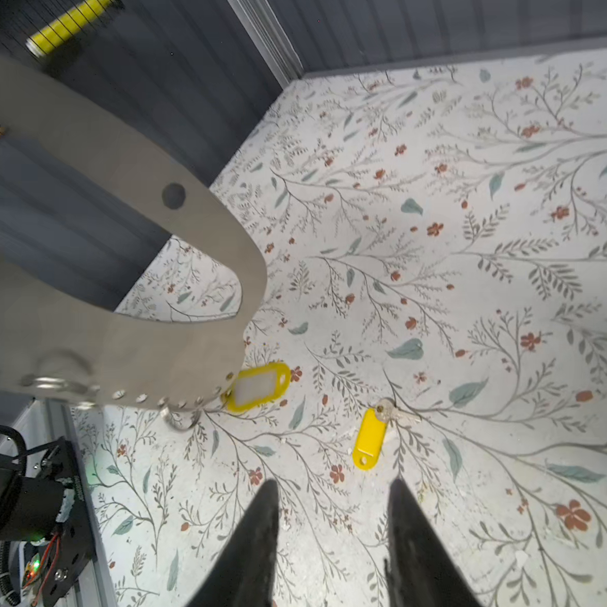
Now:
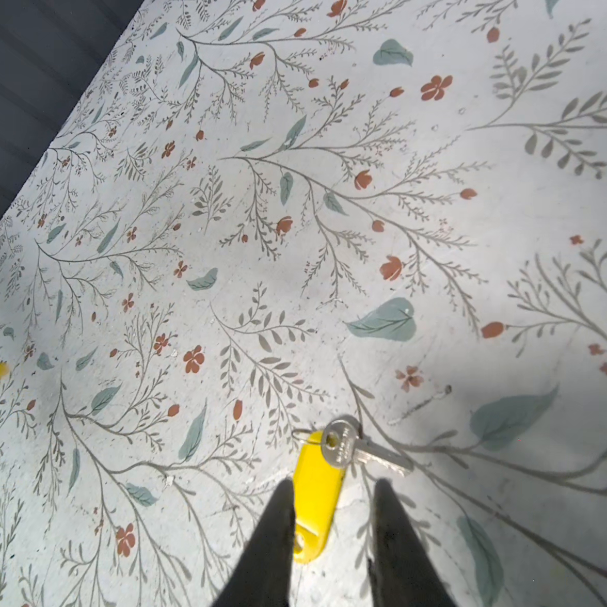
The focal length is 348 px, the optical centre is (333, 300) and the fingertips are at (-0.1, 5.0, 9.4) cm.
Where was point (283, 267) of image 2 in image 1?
[349, 322]
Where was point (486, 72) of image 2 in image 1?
[460, 224]
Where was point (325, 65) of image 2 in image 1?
[372, 208]
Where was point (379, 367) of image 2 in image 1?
[404, 373]
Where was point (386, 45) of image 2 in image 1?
[408, 201]
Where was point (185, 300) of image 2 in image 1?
[287, 340]
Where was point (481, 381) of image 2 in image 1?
[454, 377]
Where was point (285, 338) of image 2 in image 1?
[352, 360]
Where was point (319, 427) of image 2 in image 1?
[373, 404]
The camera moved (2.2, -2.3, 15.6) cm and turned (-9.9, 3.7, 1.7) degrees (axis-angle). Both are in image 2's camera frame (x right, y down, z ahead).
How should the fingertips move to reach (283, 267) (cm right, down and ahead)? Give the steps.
Match in image 1: (349, 322)
Lens distortion: small
With the camera's turn undone = (349, 322) rotated by (9.9, -3.7, -1.7) degrees = (326, 262)
Parallax in x = 326 - 283 = 43 px
Pixels from centre = 326 - 333 = -7 px
Depth = (focal length * move right - pixels from centre * move ahead) / parallax = (348 * 2.2 - (-7) * 15.6) / 43 = (765.6 - (-109.2)) / 43 = 874.8 / 43 = 20.3 cm
Right of the camera: about -3.0 cm
Down from the camera: about -1.8 cm
From the fingertips = (right, down, depth) - fingertips = (-3.0, -1.8, 20.3) - (-0.1, 5.0, 9.4) = (-2.9, -6.8, 10.9) cm
If I closed now, would that point be between the fingertips? no
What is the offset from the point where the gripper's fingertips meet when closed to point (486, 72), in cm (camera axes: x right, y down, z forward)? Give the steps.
Match in image 1: (460, 224)
Lens distortion: small
With the camera's turn undone = (460, 224) rotated by (9.9, -3.7, -1.7) degrees = (438, 157)
Parallax in y = 157 - 72 = 85 px
Pixels from centre = 157 - 300 = -143 px
Depth = (focal length * move down - pixels from centre * move ahead) / parallax = (348 * (-2.3) - (-143) * 15.6) / 85 = (-800.4 - (-2230.8)) / 85 = 1430.4 / 85 = 16.8 cm
Right of the camera: about 7.4 cm
Down from the camera: about -10.3 cm
From the fingertips = (right, down, depth) - fingertips = (7.4, -10.3, 16.8) - (-0.1, 5.0, 9.4) = (7.5, -15.3, 7.4) cm
If I closed now, would that point be between the fingertips? no
